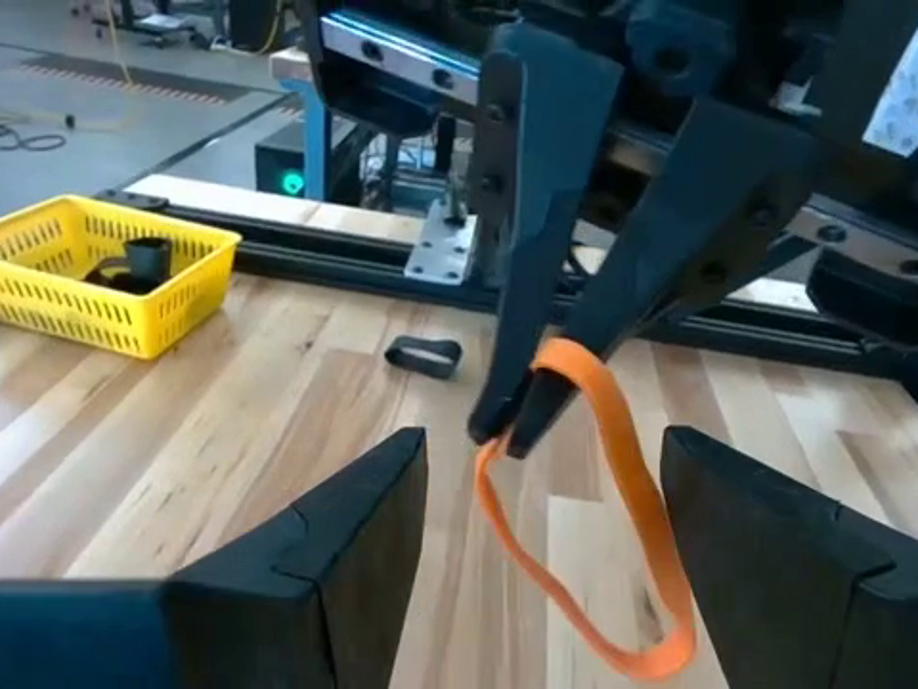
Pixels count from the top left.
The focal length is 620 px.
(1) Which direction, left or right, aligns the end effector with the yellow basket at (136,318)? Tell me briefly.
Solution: Left.
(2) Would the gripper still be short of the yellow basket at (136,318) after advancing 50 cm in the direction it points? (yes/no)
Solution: no
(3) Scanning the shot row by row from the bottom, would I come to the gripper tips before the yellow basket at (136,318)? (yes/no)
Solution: Yes.
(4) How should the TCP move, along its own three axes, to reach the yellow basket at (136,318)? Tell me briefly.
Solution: You'd move 23.6 cm left, 5.8 cm down and 27.1 cm forward.
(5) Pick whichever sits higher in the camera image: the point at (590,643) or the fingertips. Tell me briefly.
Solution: In the camera image, the fingertips appear higher than the point at (590,643).
